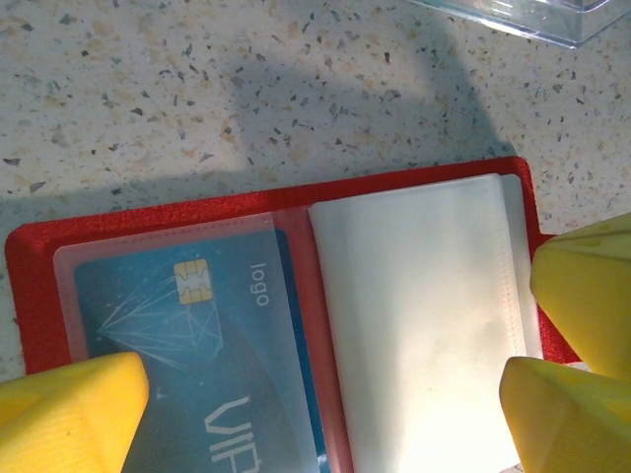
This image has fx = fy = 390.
- What's the straight distance from the blue VIP card near column 197, row 335 over to pixel column 179, row 104 (centimetres)?
- 6.1 cm
- How do pixel column 220, row 233 and pixel column 625, row 209 compare, which is closer to the camera?
- pixel column 220, row 233
- Compute the depth of the blue VIP card near column 197, row 335 in camera coordinates. Report lengths in centimetres.
- 10.0 cm
- Depth estimate for pixel column 179, row 104, please. Report lengths in centimetres.
- 10.2 cm
- Depth reading at pixel column 364, row 62 (centimetres)?
- 11.9 cm
- Range to pixel column 334, row 272 (centimetres)?
- 10.8 cm
